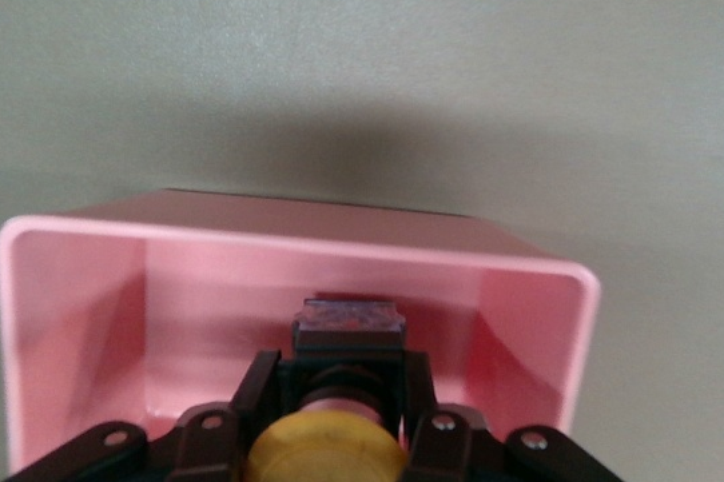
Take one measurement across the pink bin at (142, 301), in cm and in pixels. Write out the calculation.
Real span ≈ 14.5 cm
Edges: (2, 337), (597, 294)
Span in pixels = sqrt((597 - 2)^2 + (337 - 294)^2) = 597 px
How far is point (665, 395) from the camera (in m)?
0.219
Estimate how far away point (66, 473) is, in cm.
10.0
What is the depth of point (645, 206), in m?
0.201
